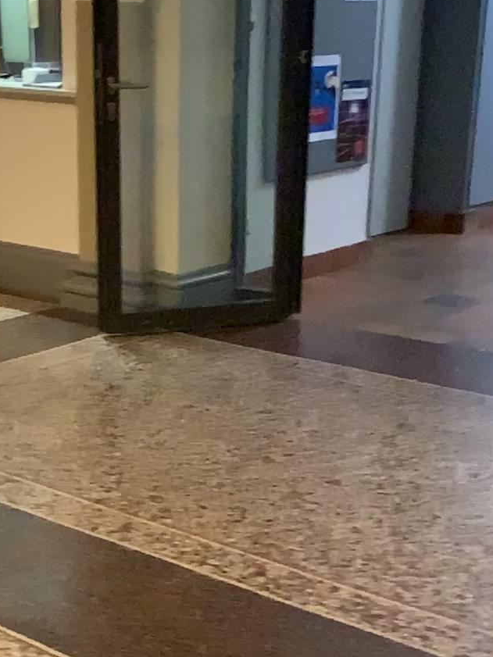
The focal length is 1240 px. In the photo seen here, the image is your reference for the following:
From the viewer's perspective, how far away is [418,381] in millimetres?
4840

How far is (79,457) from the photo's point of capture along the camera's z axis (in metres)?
3.88

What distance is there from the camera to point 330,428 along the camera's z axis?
4235mm

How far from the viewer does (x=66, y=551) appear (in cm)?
321

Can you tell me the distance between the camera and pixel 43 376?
476cm

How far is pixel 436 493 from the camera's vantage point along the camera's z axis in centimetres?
366
